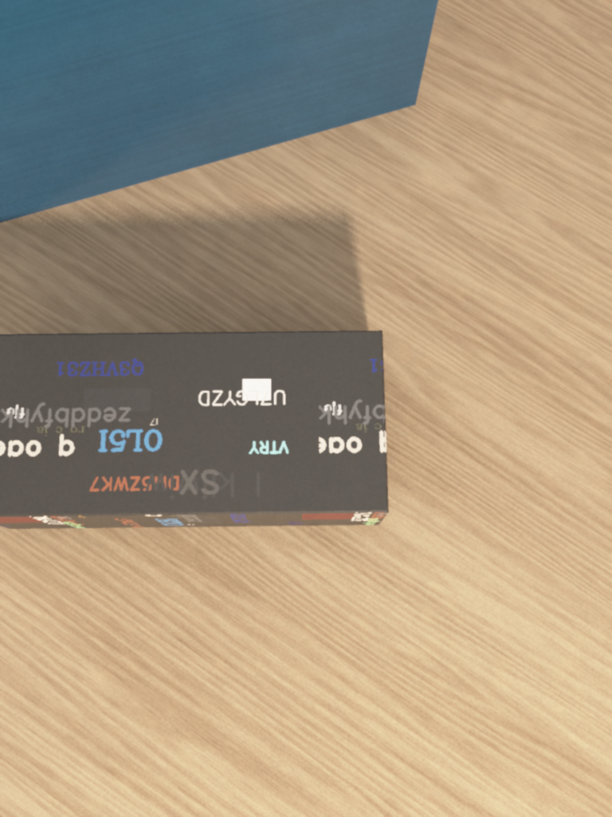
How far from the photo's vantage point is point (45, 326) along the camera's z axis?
0.421 metres

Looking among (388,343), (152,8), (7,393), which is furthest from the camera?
(388,343)

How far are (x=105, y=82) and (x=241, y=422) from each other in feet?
0.497

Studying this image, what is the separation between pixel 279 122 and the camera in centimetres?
42.6

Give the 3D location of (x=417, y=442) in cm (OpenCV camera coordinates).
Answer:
(5.3, 1.6, 40.7)

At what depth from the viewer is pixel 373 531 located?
397 mm

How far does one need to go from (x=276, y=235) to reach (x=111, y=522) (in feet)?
0.536

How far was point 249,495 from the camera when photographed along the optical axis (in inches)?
13.83

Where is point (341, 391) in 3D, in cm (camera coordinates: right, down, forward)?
(1.5, -0.7, 36.2)

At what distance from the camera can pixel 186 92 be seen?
380 millimetres

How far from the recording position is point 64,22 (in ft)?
1.045

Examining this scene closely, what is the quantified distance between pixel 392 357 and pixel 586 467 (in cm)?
10.5

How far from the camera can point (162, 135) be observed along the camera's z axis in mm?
405

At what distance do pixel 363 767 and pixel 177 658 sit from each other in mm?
94

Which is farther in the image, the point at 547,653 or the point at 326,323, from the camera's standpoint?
the point at 326,323

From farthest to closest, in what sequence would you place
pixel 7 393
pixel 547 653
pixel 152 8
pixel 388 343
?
pixel 388 343
pixel 547 653
pixel 7 393
pixel 152 8

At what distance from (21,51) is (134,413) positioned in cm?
14.6

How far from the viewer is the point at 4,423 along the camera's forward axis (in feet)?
1.175

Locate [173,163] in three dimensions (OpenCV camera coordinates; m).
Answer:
(-0.066, -0.123, 0.431)

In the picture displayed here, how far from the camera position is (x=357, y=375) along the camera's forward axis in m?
0.364

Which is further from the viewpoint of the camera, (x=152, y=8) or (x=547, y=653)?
(x=547, y=653)

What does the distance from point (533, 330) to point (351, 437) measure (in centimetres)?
12.3
